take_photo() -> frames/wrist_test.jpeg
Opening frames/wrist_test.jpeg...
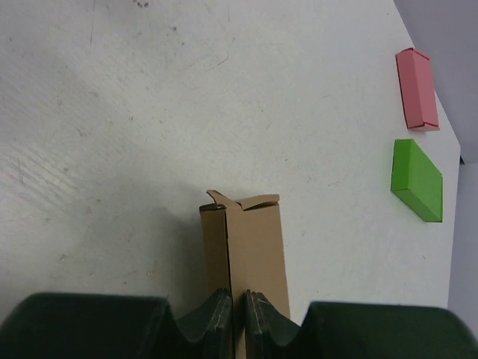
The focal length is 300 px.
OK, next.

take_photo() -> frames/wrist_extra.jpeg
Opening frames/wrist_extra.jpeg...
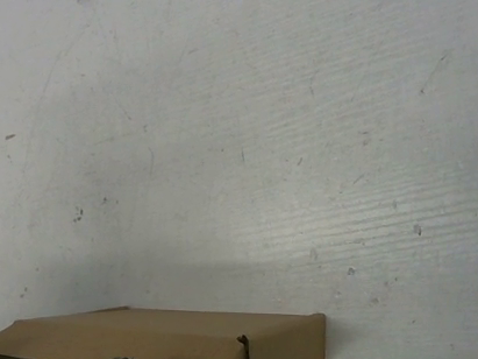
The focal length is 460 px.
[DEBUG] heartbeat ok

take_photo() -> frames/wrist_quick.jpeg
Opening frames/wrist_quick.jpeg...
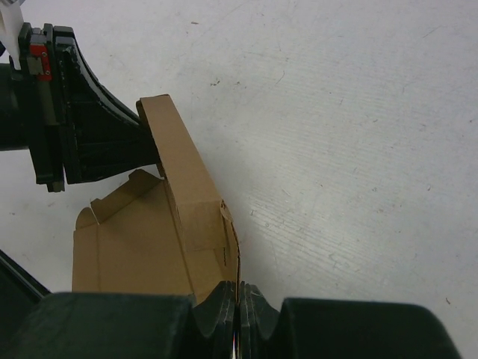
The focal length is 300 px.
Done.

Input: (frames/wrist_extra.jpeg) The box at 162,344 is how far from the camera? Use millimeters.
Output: Approximately 166 mm.
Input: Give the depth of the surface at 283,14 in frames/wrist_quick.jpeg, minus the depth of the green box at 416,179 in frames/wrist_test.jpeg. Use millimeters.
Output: -71 mm.
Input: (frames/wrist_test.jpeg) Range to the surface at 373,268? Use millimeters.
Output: Approximately 347 mm.
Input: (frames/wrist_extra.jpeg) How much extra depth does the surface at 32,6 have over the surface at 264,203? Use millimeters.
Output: Approximately 132 mm.
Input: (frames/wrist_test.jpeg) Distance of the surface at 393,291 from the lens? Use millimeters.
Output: Approximately 374 mm.
